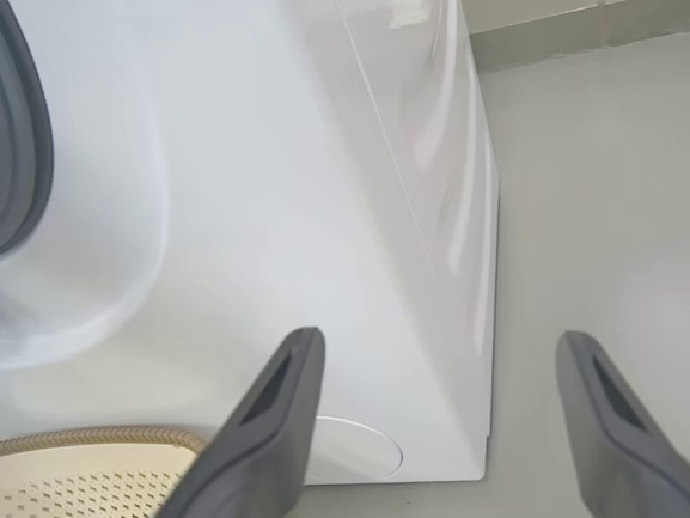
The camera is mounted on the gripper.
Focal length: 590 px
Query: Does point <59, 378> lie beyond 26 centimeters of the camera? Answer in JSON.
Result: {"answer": true}
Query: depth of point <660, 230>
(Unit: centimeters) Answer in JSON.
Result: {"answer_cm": 57.3}
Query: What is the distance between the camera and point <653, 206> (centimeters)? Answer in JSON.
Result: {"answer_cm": 60.0}
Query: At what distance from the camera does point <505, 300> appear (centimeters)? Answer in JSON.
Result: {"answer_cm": 57.8}
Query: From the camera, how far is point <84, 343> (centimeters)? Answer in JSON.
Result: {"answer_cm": 40.3}
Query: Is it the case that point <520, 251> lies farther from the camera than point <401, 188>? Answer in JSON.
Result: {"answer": true}
